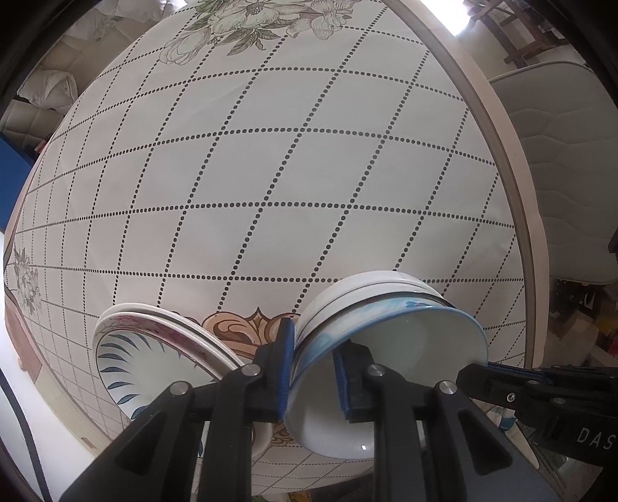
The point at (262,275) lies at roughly 0.18 m from the camera.
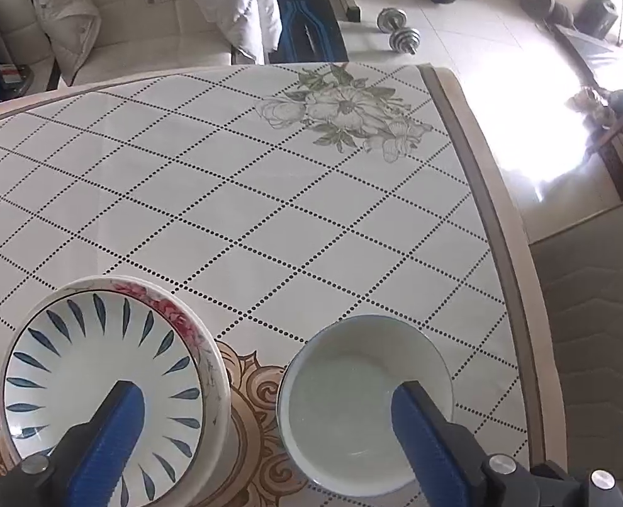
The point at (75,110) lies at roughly 0.38 m from the camera.
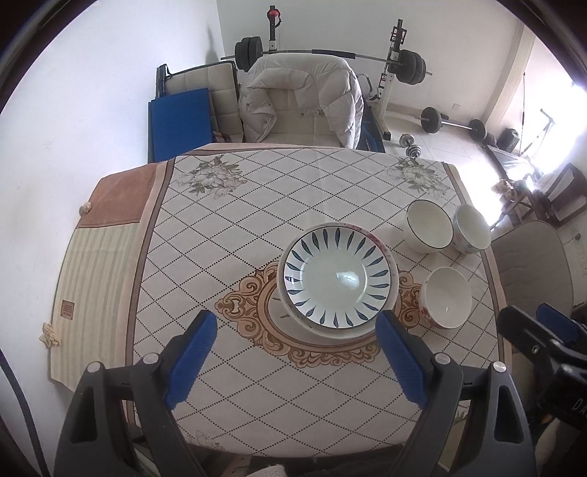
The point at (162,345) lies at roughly 0.34 m from the camera.
